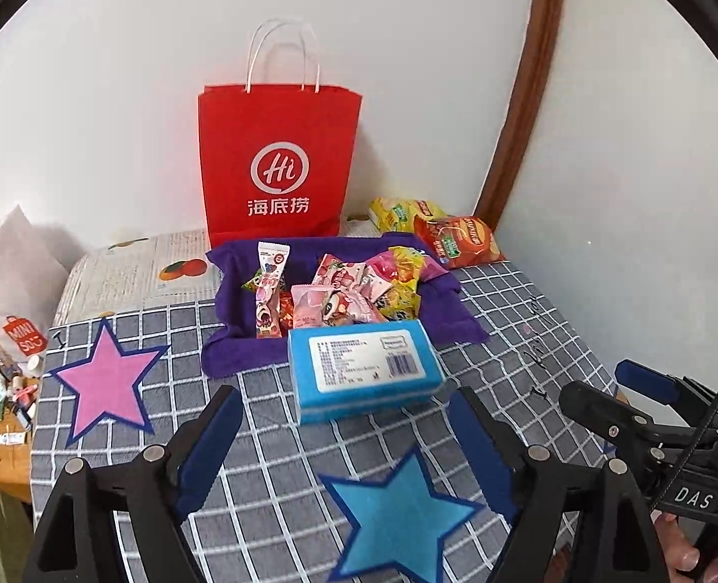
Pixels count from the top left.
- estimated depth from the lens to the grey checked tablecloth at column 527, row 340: 456 mm.
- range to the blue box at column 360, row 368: 302 mm.
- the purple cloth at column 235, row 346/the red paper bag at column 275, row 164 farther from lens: The red paper bag.
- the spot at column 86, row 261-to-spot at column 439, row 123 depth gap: 186 mm.
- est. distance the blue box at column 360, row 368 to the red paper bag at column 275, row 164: 301 mm.
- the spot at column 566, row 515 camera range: 242 mm.
